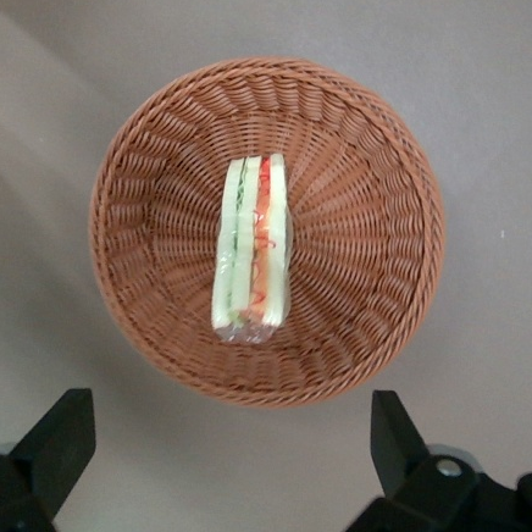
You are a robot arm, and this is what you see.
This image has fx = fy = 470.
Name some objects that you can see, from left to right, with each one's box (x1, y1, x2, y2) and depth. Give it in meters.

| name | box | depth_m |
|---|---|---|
| brown wicker basket | [90, 57, 443, 406] | 0.416 |
| wrapped sandwich | [211, 154, 292, 343] | 0.334 |

